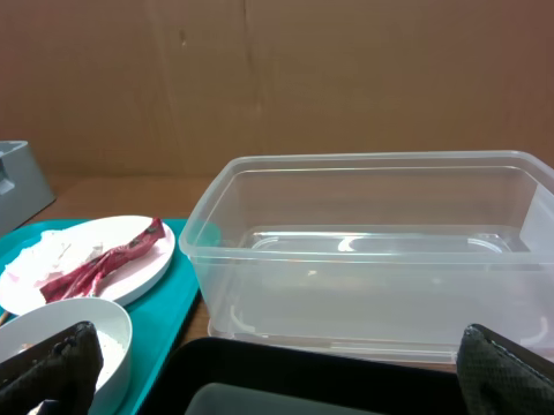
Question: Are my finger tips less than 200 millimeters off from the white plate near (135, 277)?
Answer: no

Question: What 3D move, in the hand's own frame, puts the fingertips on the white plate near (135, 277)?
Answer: left by 156 millimeters / down by 169 millimeters / forward by 265 millimeters

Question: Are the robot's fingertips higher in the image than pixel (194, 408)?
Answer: yes

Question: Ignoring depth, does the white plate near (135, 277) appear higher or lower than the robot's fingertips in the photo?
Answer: higher

